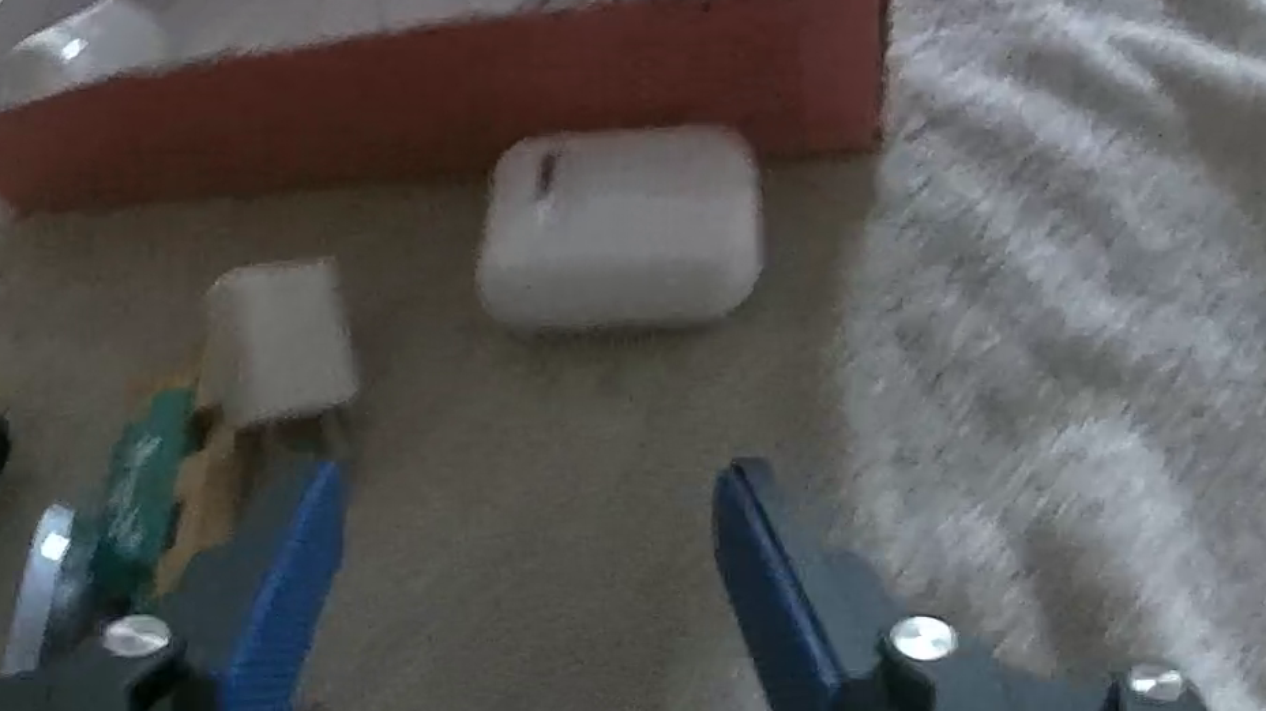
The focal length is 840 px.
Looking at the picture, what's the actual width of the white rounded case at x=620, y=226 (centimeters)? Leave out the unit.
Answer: 5
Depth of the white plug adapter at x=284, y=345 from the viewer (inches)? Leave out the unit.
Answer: 6
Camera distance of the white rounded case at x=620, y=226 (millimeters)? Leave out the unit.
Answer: 156
